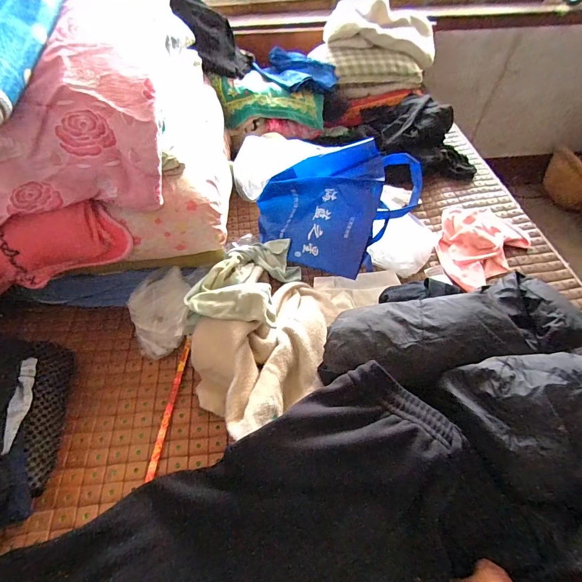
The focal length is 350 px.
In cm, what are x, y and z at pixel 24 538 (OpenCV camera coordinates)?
(-45.0, 41.9, 58.8)

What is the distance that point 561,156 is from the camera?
1948 mm

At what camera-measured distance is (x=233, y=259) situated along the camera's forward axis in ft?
2.756

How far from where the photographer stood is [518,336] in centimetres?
60.2

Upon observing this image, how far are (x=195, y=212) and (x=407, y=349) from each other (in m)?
0.511

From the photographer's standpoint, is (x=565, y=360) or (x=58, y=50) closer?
(x=565, y=360)

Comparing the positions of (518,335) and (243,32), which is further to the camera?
(243,32)

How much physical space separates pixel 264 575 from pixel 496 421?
423 millimetres

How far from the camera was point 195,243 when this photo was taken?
2.568 feet

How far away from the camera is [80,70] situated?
58.1cm

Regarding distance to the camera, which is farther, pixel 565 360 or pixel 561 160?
pixel 561 160

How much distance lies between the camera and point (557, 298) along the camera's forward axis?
2.077 feet

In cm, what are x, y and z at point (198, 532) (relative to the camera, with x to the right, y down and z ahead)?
(-15.6, 40.7, 58.5)

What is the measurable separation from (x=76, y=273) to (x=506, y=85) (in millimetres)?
2139

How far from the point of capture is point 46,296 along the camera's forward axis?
883mm

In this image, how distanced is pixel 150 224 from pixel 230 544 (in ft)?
2.039

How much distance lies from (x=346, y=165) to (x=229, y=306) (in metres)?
0.480

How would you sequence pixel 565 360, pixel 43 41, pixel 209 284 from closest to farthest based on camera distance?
pixel 565 360
pixel 43 41
pixel 209 284

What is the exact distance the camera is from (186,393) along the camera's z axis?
2.447 feet

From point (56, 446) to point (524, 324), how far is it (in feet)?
2.971

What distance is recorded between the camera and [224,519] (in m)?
0.587

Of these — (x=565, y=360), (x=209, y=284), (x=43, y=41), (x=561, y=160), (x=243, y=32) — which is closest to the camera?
(x=565, y=360)

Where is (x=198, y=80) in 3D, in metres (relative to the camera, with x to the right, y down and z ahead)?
(-0.300, -0.684, 1.131)
